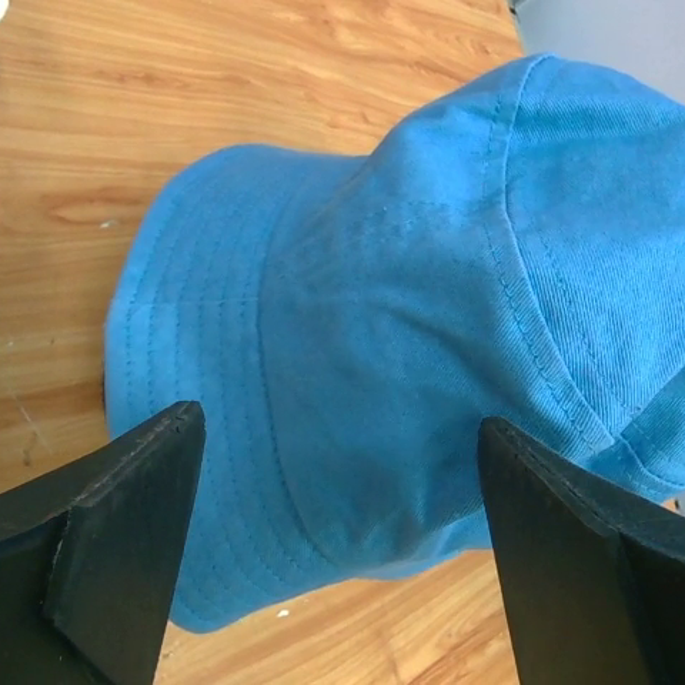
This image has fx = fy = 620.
> Suppose the blue hat gets bumped rightward in the photo. Does that move it toward the centre?
No.
> To list the blue hat ahead of the brim when naming things across the image from one edge to the other, which edge, left or right, do you begin at?
Right.
> With pixel x growing to the right, is the brim's x-coordinate smaller or larger than the gripper's in the camera image?
Smaller.
